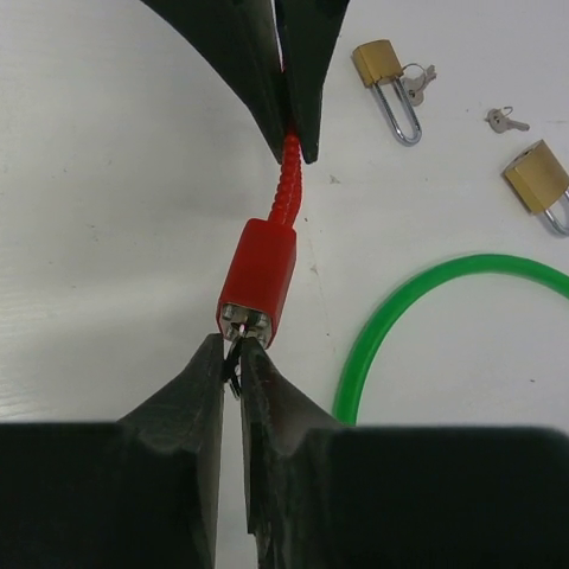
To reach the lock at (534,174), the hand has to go right.
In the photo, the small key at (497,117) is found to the right of the gripper.
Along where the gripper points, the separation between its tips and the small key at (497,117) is 24.6 cm.
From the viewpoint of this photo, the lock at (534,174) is 33.3 cm away.
